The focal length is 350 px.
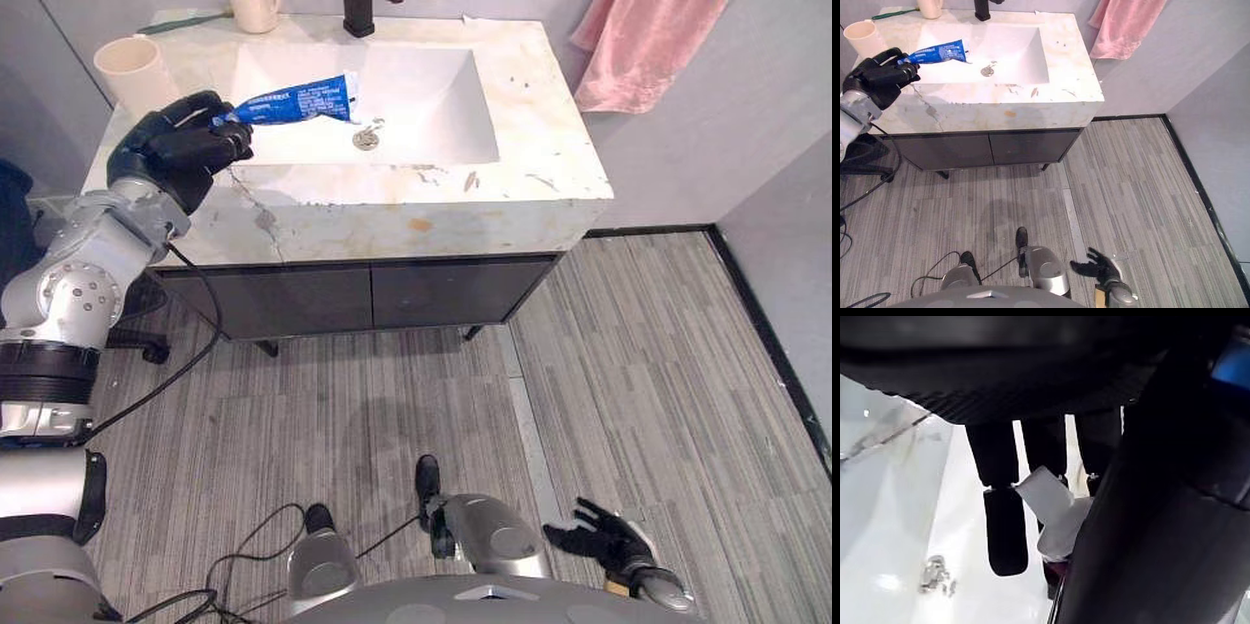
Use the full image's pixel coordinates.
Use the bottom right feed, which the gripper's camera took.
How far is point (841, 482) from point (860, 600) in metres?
0.079

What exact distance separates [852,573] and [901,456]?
7.4 centimetres

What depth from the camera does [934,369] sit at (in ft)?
0.228

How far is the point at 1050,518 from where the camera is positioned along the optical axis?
0.115m

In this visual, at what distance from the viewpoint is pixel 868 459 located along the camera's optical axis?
203mm

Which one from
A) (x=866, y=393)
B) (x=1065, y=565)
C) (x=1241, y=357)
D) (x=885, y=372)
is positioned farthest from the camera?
(x=866, y=393)

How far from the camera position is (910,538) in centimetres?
24.9

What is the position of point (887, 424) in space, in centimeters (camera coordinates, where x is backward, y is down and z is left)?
(-20.9, -2.4, 8.7)

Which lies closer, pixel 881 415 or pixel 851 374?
pixel 851 374

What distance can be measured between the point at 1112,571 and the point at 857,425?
0.175 metres

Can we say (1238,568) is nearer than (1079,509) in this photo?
Yes

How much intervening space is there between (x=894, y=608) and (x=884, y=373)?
23.1 cm

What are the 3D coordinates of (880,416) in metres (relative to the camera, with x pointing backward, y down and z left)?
(-0.204, -0.028, 0.088)

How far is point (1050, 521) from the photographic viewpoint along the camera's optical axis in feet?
0.375

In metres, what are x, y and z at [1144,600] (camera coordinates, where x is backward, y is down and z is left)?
(-0.059, 0.024, -0.018)

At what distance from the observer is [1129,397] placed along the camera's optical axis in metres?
0.088

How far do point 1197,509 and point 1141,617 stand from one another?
0.025 metres

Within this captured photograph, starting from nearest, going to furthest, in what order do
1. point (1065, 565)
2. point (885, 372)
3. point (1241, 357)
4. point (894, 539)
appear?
point (1241, 357), point (885, 372), point (1065, 565), point (894, 539)

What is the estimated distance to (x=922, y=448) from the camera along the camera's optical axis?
239 mm

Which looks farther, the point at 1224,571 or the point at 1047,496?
the point at 1047,496

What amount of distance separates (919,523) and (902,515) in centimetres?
2.2

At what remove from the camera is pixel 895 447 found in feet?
0.711

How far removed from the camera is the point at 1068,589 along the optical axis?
74 mm
